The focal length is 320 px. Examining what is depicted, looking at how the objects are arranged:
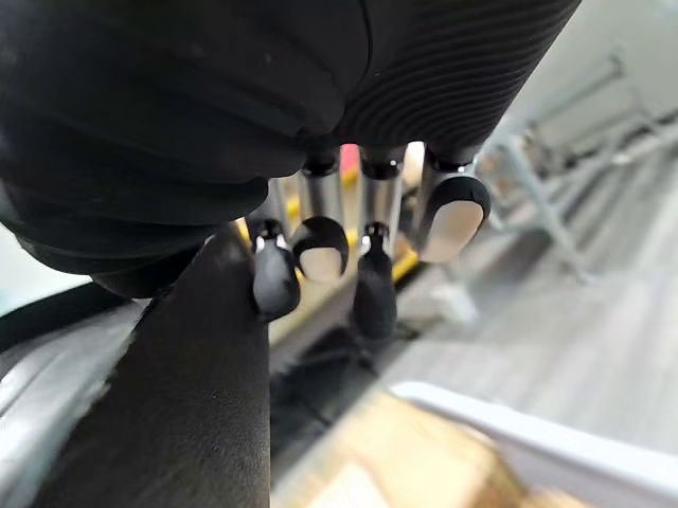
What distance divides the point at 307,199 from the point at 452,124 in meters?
0.060

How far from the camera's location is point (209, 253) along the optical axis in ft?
0.246

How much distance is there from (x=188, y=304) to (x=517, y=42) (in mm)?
82

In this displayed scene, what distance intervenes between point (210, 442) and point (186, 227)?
0.150 feet

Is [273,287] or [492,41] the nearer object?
[492,41]

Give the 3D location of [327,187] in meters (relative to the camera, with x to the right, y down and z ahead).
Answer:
(-0.001, -0.030, 0.123)

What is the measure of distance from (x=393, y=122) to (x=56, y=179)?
0.238 feet

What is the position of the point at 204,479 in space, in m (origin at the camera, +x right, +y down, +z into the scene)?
(-0.025, 0.042, 0.064)

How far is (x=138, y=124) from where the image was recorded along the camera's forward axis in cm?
4.8

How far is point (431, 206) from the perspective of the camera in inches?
4.18

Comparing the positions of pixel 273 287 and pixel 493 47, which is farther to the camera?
pixel 273 287

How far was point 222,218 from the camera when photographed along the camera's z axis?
7.2 centimetres

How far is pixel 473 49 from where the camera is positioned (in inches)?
2.43

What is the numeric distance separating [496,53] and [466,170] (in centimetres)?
4.4

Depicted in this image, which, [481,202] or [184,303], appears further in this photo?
[481,202]

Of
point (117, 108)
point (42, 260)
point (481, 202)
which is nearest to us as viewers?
point (117, 108)

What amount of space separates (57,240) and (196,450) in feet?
0.159

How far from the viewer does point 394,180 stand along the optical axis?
121 millimetres

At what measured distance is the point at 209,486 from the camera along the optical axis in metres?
0.065

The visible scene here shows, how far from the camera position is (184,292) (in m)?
0.063

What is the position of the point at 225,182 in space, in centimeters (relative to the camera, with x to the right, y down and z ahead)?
(-2.2, -1.7, 6.6)

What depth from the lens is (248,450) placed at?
71mm

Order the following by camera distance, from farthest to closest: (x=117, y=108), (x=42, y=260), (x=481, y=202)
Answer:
(x=481, y=202)
(x=42, y=260)
(x=117, y=108)
